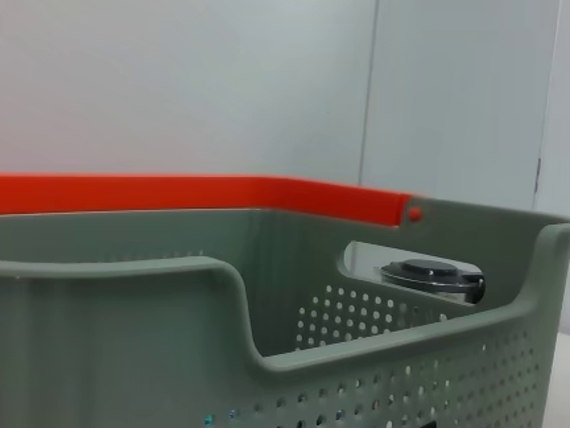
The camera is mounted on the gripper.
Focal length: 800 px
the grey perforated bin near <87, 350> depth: 0.22 m
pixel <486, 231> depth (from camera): 0.49 m
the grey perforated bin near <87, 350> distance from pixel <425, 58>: 0.64 m
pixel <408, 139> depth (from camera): 0.80 m
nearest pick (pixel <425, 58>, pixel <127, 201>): pixel <127, 201>
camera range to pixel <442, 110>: 0.84 m
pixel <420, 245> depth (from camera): 0.53 m
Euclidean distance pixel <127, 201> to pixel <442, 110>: 0.43 m
